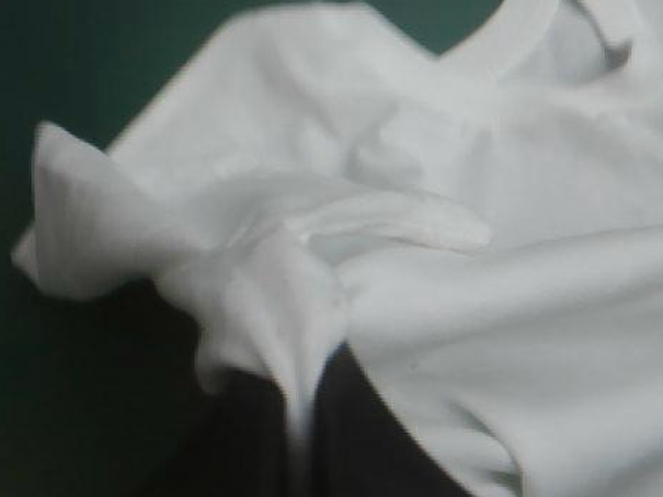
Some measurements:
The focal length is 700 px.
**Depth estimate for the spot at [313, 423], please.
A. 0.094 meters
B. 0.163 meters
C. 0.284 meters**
A

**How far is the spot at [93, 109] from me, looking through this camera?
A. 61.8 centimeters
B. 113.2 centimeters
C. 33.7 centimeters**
C

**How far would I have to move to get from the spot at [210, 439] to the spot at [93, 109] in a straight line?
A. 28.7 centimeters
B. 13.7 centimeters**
A

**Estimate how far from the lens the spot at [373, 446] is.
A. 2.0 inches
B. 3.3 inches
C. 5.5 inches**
B

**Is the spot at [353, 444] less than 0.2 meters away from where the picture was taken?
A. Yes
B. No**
A

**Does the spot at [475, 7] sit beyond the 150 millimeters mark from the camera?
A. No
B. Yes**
B

